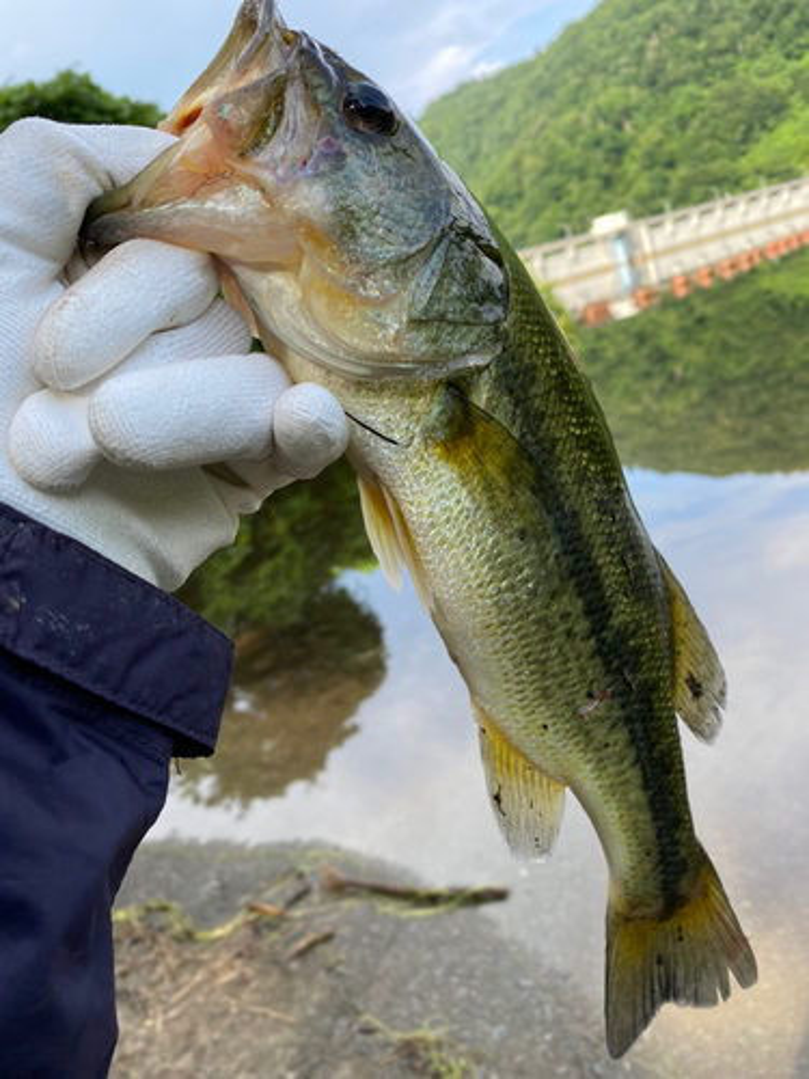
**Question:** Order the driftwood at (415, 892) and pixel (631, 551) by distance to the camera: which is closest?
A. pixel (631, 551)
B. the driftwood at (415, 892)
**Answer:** A

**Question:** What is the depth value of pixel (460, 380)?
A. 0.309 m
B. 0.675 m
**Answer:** B

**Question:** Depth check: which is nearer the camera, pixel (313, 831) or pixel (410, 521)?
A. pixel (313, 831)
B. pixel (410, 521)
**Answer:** B

